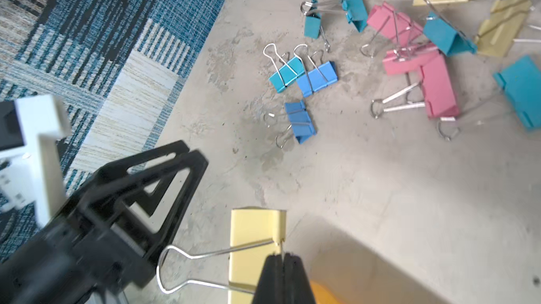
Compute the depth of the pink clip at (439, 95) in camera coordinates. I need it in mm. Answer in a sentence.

The range from the camera to the pink clip at (439, 95) is 243 mm.

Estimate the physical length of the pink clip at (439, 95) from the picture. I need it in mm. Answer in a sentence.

The actual length of the pink clip at (439, 95) is close to 52 mm.

